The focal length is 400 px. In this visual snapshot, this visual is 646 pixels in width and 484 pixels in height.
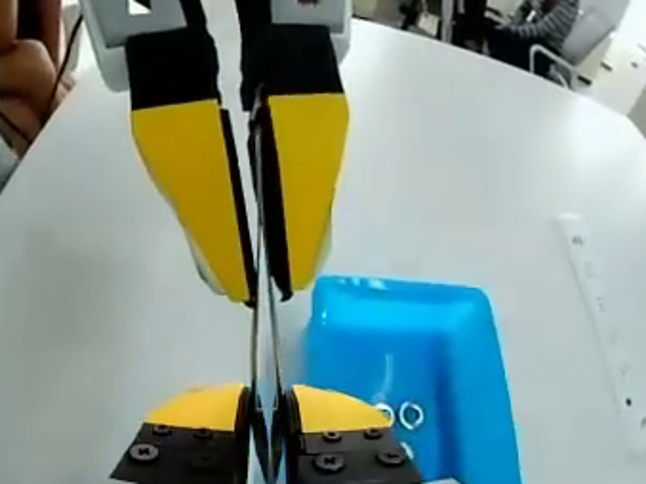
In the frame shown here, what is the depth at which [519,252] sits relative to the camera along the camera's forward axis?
0.372 metres

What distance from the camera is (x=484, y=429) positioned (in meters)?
0.220

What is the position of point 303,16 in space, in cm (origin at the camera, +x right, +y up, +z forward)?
(-0.4, 6.1, 9.7)

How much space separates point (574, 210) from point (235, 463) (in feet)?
1.693

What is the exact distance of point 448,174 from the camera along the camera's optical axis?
1.378ft

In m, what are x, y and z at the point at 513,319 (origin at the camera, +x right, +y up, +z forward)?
(0.166, -0.069, 0.319)

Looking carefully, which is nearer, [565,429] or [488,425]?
[488,425]

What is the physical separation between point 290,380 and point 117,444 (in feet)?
0.375

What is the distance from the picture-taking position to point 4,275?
0.223 meters

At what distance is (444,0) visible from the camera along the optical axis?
6.122 feet

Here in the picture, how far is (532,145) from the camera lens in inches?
20.48

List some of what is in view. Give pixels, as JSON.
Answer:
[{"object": "tweezers", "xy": [263, 380]}]

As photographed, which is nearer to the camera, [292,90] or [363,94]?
[292,90]

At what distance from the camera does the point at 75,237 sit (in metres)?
0.261

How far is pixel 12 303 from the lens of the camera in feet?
0.702

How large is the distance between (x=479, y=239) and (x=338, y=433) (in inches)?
12.65

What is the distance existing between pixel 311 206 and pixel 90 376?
0.658ft
